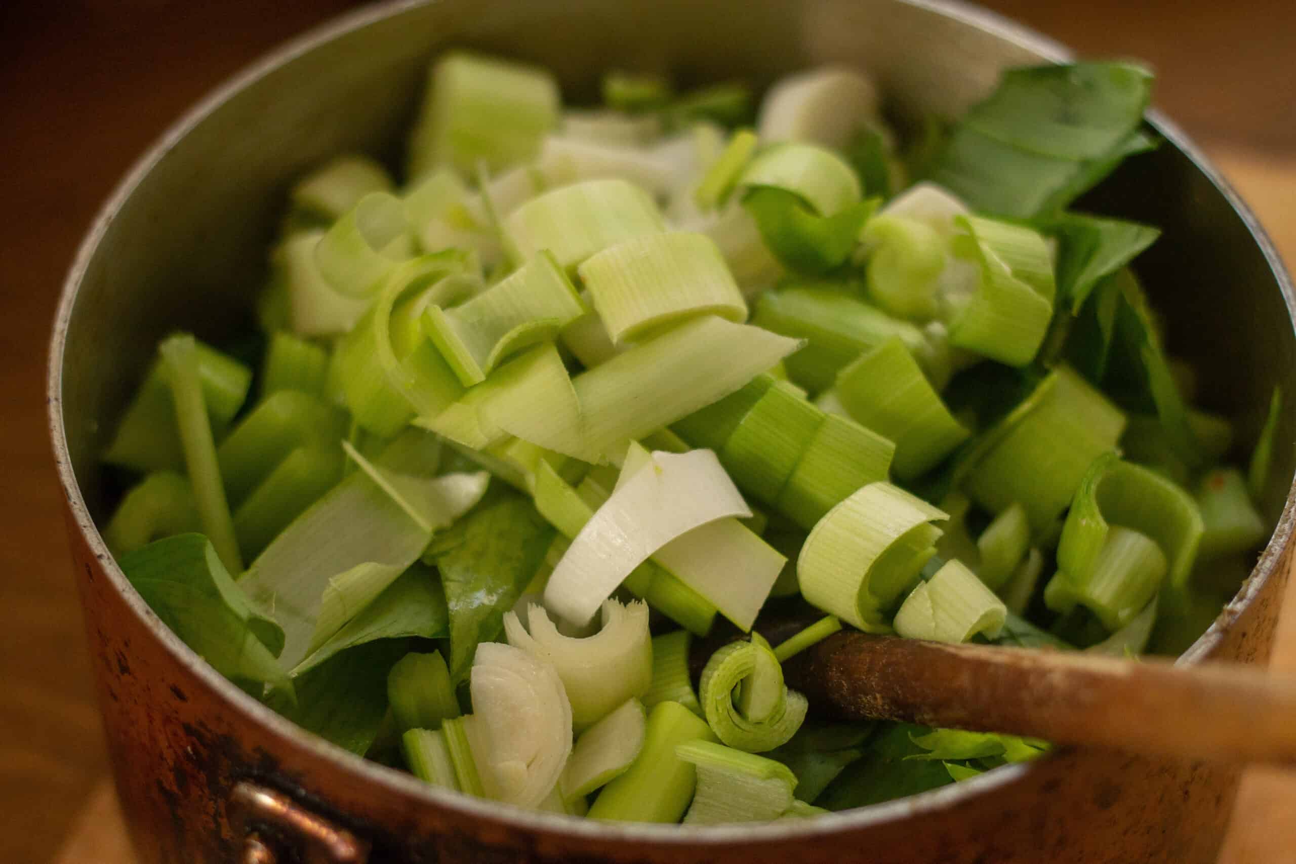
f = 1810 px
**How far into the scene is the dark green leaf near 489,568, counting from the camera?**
In camera coordinates, the dark green leaf near 489,568 has a depth of 28.3cm.

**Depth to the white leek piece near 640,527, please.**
Looking through the camera, the white leek piece near 640,527 is about 27.4cm away.

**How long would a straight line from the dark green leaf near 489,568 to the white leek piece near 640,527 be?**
The distance from the dark green leaf near 489,568 to the white leek piece near 640,527 is 2.6cm.

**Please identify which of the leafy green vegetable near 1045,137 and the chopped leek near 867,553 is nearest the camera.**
For the leafy green vegetable near 1045,137 versus the chopped leek near 867,553, closer to the camera is the chopped leek.

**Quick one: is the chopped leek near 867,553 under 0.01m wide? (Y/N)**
N

